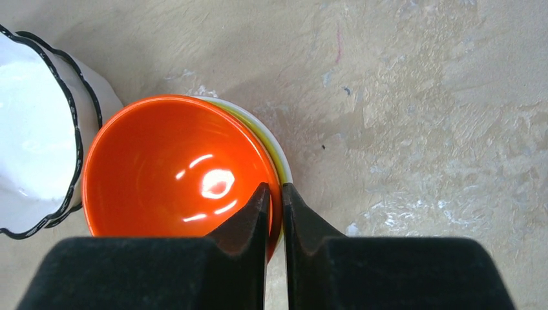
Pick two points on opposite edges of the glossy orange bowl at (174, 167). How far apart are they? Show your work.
Actual size ≈ 10.3 cm
Edge pixels: (87, 157), (281, 186)
Apparent size = sqrt((281 - 87)^2 + (186 - 157)^2) = 196 px
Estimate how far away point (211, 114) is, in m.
0.144
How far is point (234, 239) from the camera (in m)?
0.077
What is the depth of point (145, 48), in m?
0.226
